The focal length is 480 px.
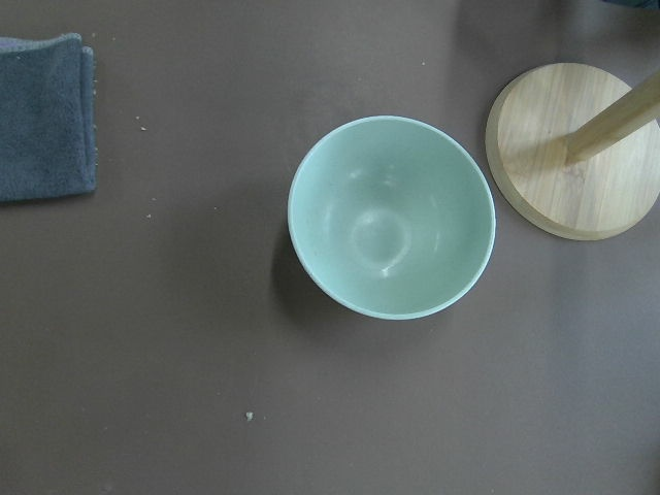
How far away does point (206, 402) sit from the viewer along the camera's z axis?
320 millimetres

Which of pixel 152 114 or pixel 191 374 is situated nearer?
pixel 191 374

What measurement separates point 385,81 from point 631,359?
285 millimetres

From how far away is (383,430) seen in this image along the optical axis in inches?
12.92

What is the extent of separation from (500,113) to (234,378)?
284mm

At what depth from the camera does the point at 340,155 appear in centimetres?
32.2

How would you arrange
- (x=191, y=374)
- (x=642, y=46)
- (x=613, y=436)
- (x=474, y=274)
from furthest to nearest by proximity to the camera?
(x=642, y=46)
(x=613, y=436)
(x=191, y=374)
(x=474, y=274)

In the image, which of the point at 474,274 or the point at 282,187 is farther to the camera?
the point at 282,187

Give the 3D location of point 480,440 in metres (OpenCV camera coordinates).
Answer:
(0.104, 0.136, 0.333)

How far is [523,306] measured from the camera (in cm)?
35.8

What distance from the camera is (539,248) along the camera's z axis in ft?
1.212

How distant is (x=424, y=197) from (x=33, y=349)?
28.5 cm

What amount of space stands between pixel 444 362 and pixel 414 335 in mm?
29

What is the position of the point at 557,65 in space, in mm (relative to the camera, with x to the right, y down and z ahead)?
(187, -149, 393)

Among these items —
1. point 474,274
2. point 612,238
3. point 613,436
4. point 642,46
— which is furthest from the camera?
point 642,46

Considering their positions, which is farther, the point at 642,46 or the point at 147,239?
the point at 642,46

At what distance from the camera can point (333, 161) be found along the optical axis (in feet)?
1.051

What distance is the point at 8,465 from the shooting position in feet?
0.982

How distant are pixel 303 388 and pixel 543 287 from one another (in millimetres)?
196

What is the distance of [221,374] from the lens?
0.325 metres

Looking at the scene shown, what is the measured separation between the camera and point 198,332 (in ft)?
1.078

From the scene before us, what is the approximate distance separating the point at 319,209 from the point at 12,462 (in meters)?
0.254

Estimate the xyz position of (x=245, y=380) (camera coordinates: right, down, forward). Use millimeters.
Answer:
(-58, 92, 325)
